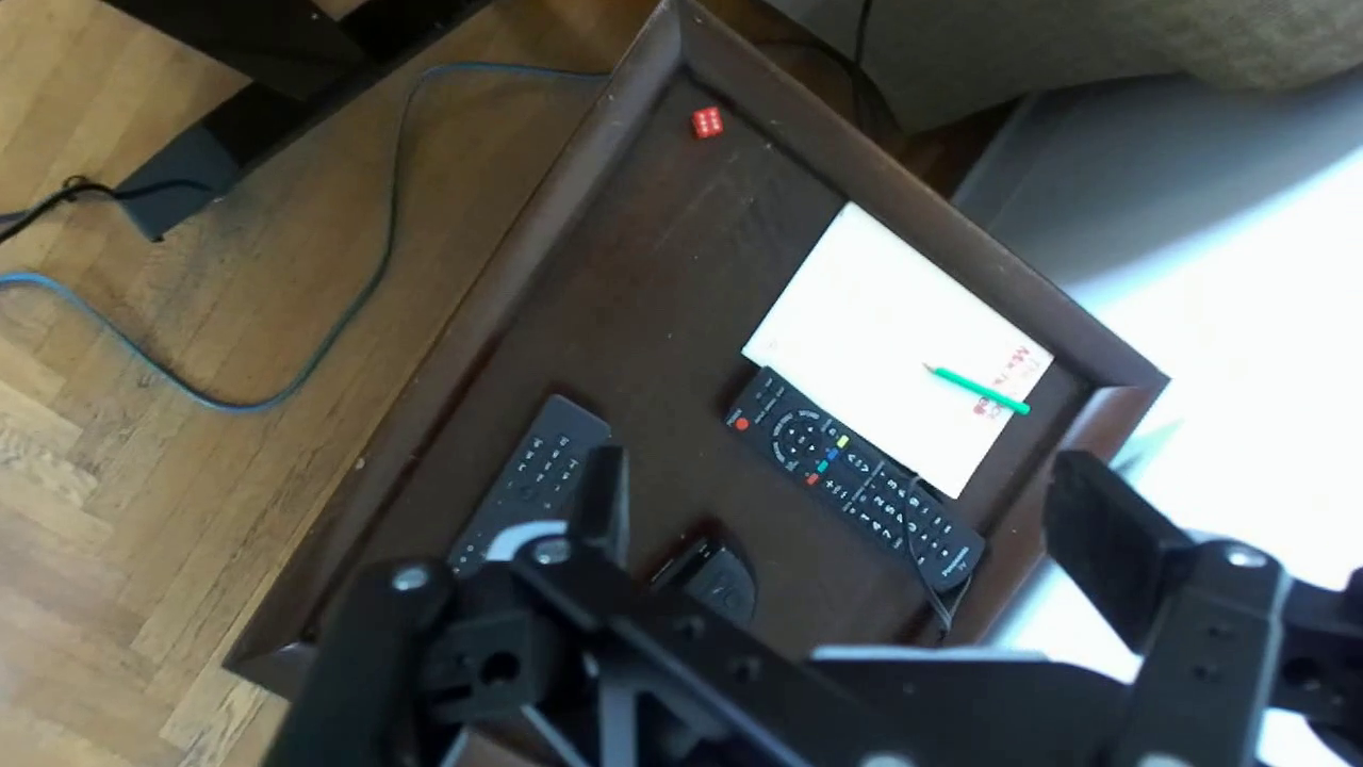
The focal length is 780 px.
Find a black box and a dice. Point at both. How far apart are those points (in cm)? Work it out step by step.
Black box: at (729, 582), depth ≈ 51.8 cm
Dice: at (707, 121), depth ≈ 49.1 cm
Offset across the image ≈ 29.7 cm
Depth offset = 51.8 - 49.1 = 2.7 cm
Straight-line distance = √(offset across the image² + depth offset²) = √(29.7² + 2.7²) = 29.8 cm
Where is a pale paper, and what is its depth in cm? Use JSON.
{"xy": [853, 308], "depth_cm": 53.1}
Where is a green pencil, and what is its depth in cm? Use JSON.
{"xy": [979, 390], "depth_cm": 54.5}
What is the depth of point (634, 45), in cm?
45.7
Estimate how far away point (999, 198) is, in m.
1.095
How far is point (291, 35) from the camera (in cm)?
76.7
